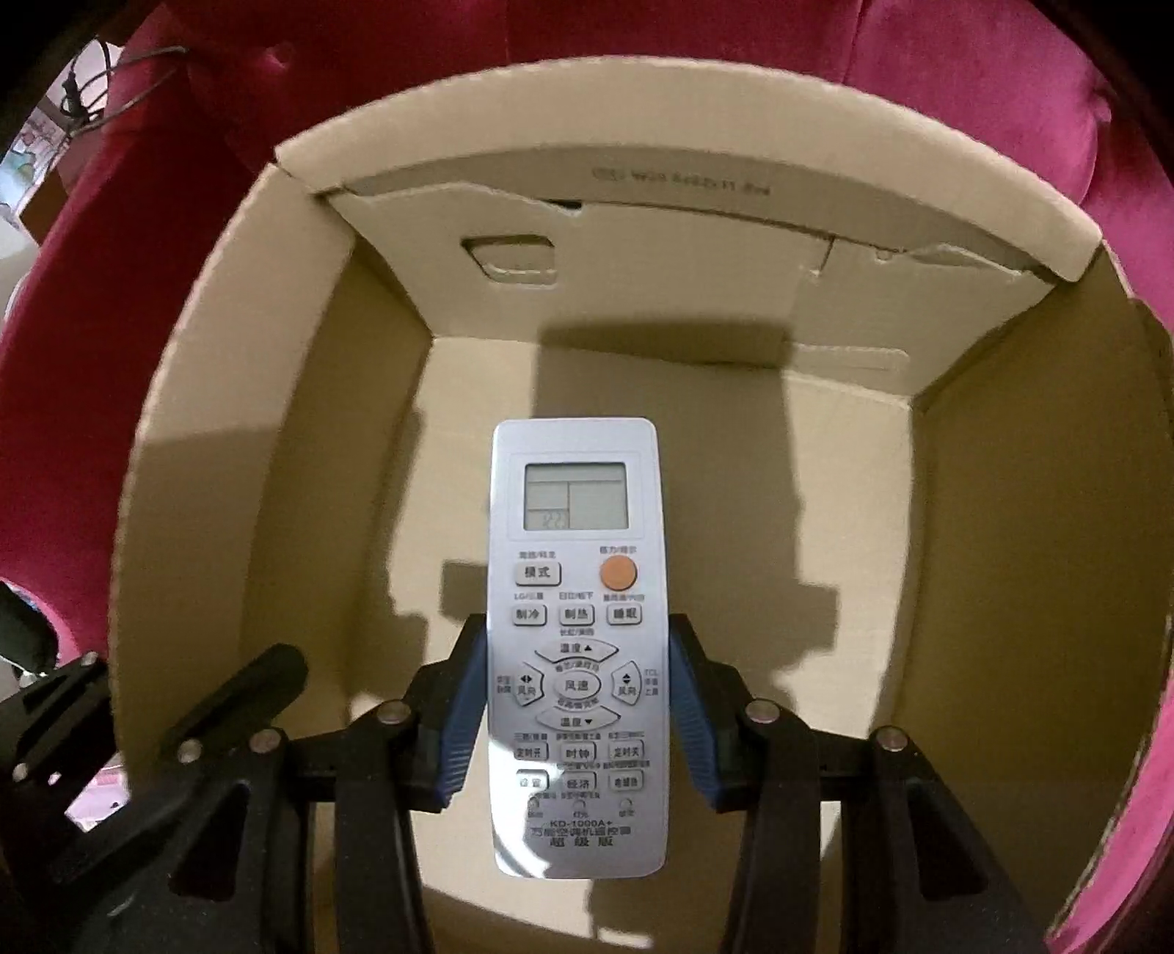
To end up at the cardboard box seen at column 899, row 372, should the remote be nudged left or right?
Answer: Right
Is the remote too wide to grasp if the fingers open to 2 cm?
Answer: Yes
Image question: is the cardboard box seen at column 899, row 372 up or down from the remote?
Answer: Up
